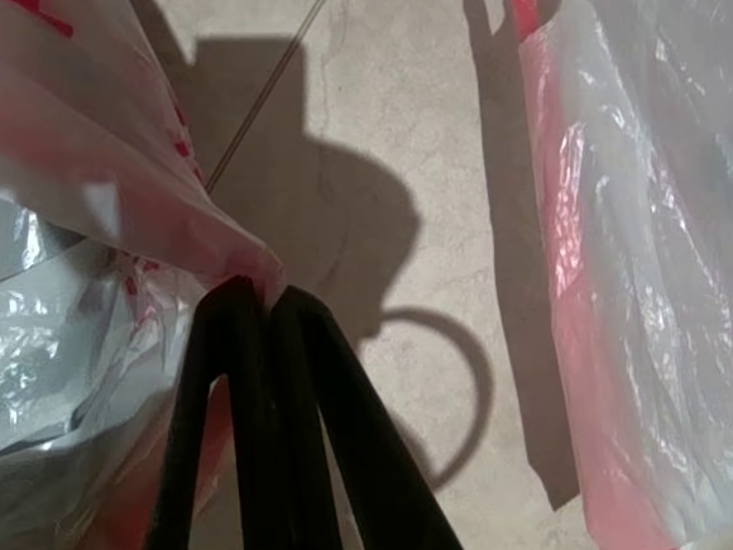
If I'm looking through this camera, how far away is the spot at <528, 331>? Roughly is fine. About 15 inches
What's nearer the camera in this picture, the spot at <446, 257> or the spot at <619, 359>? The spot at <619, 359>
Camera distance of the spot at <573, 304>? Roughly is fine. About 12 inches
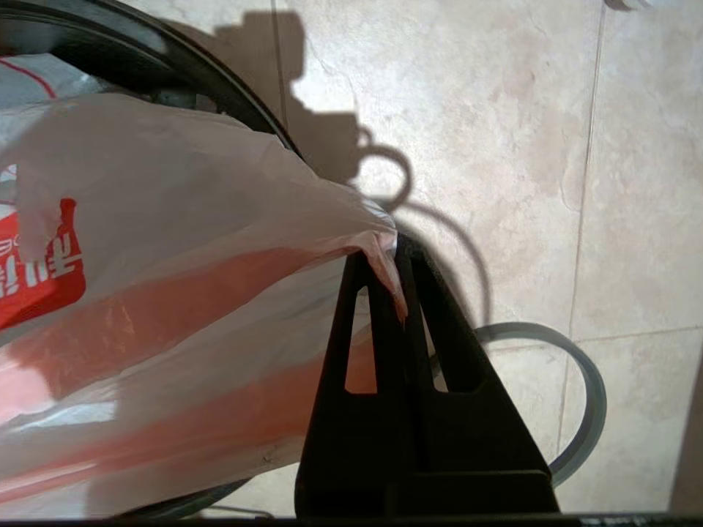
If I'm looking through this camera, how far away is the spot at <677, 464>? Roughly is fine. About 25 inches
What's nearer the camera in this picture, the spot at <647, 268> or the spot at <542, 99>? The spot at <542, 99>
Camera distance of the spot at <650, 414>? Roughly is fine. About 24 inches
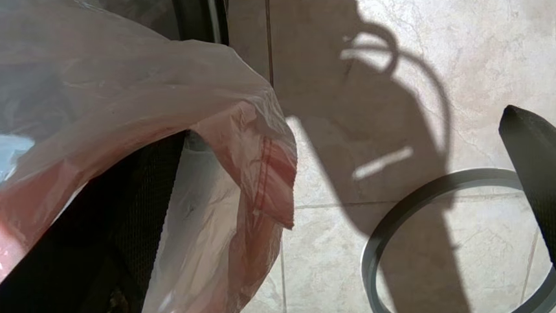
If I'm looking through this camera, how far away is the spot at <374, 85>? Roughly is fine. About 16 inches
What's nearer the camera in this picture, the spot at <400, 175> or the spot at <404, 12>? The spot at <404, 12>
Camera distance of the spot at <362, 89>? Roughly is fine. About 16 inches
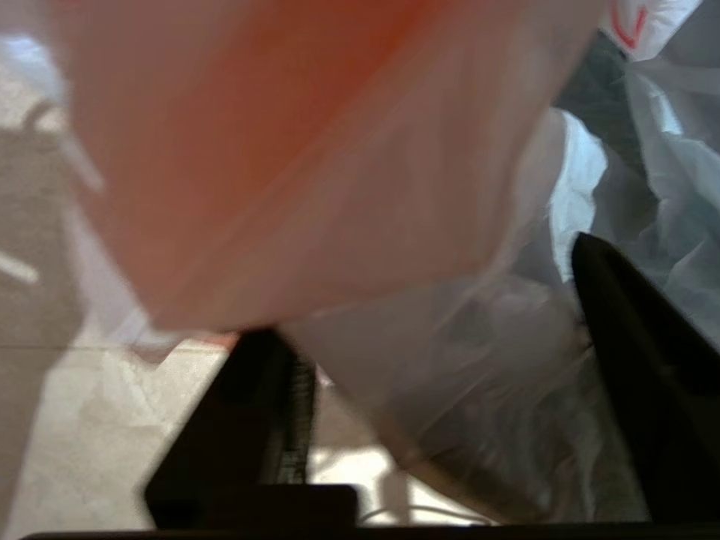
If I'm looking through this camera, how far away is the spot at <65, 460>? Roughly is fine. About 17 inches
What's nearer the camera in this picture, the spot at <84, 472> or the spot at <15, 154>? The spot at <15, 154>
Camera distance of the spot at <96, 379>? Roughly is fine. About 16 inches
